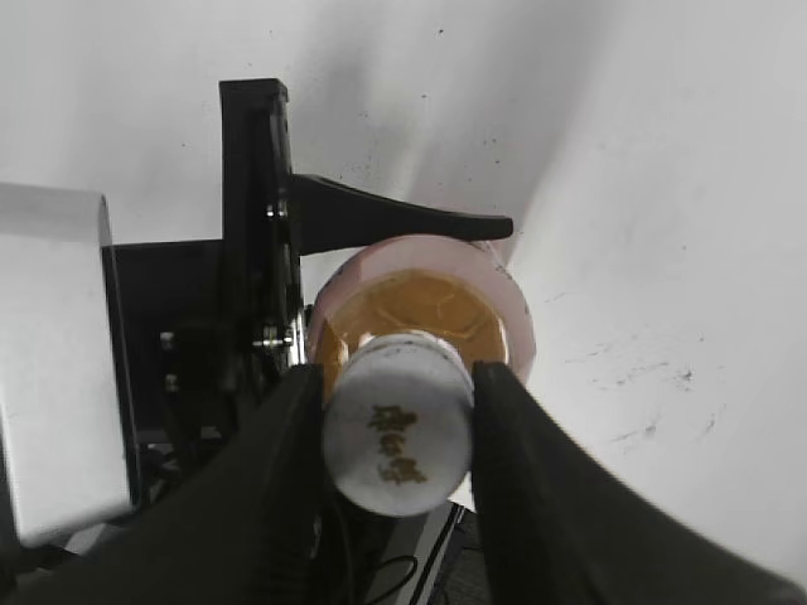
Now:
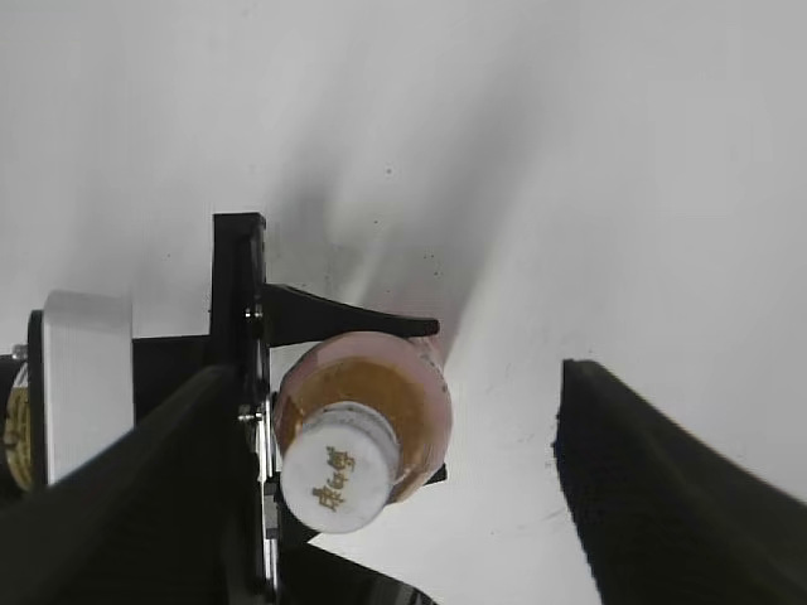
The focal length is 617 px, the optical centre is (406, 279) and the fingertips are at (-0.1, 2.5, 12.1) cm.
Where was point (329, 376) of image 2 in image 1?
[379, 294]
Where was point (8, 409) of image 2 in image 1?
out of view
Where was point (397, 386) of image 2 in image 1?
[467, 311]
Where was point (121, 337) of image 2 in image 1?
[87, 247]
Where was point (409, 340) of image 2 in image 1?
[475, 245]
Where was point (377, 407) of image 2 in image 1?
[442, 338]
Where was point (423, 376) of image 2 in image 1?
[500, 293]
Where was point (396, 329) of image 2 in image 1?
[458, 231]
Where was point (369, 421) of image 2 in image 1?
[435, 358]
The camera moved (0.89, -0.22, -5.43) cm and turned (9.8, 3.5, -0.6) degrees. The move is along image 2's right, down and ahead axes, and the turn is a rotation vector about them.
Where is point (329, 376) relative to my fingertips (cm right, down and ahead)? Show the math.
Same point in image 1: (379, 294)
Lens distortion: small
With the camera's turn undone = (379, 294) rotated by (-9.8, -3.5, 0.6) degrees = (339, 401)
Shift in y = 401 - 376 = 25 px
Pixels from centre = 401 - 279 = 122 px
Depth = (focal length × move down - pixels from centre × move ahead) / shift = (617 × (-0.22) - 122 × (-5.43)) / 25 = (-135.74 - (-662.46)) / 25 = 526.72 / 25 = 21.1 cm
Right of the camera = (x - centre x) × depth / focal length = (329 - 406) × 21.1 / 617 = -2.6 cm
Down from the camera = (y - centre y) × depth / focal length = (376 - 279) × 21.1 / 617 = 3.3 cm
Offset = (right, down, depth) - fingertips = (-2.6, 3.3, 21.1) - (-0.1, 2.5, 12.1) = (-2.5, 0.8, 9.0) cm
If I closed now, would that point be between the fingertips? no
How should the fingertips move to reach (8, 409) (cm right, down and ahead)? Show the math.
Same point in image 1: out of view, so can't triangulate
Depth by eye ≈ 22.4 cm
Right of the camera ≈ -14.3 cm
Down from the camera ≈ 4.7 cm
Offset = (right, down, depth) - fingertips = (-14.3, 4.7, 22.4) - (-0.1, 2.5, 12.1) = (-14.2, 2.2, 10.3) cm
If I closed now, would that point be between the fingertips? no
